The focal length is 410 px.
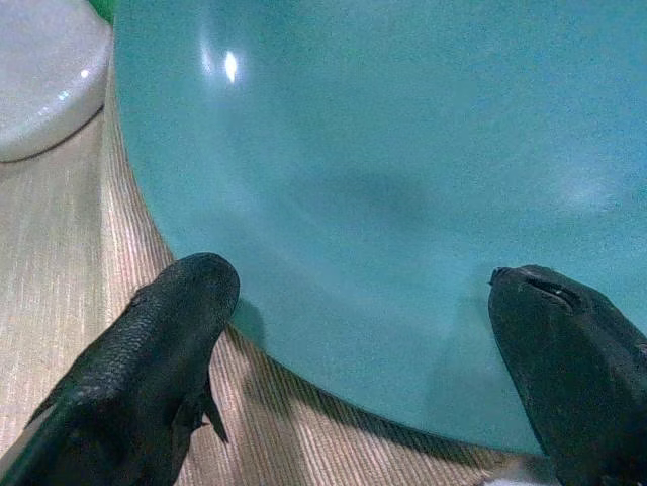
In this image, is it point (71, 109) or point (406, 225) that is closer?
point (406, 225)

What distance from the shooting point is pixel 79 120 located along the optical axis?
20.6 cm

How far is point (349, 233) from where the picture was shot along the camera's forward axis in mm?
119

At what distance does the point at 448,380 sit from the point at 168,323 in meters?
0.061

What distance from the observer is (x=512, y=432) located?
8.2 cm

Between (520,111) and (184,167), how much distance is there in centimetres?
10.1

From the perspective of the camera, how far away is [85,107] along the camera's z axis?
0.678 feet

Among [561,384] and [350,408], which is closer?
[561,384]

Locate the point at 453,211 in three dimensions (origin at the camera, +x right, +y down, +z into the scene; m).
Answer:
(0.035, -0.009, 0.115)

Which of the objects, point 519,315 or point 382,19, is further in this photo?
point 382,19

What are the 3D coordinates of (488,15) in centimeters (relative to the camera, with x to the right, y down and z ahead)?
(5.0, -7.0, 12.5)

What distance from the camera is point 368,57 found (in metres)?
0.136

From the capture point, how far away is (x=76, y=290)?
0.495 feet

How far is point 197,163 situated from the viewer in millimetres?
130

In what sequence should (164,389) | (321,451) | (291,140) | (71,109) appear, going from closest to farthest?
1. (164,389)
2. (321,451)
3. (291,140)
4. (71,109)

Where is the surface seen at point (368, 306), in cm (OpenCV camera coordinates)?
(1.1, 1.6, 10.5)

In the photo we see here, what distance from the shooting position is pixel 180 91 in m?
0.140

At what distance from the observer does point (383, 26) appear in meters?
0.137

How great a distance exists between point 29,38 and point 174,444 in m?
0.201

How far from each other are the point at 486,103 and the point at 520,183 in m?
0.026

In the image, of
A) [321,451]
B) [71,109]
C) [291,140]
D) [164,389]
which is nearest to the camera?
[164,389]

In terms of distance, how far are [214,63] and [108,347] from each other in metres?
0.113

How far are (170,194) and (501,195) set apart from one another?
0.096 m
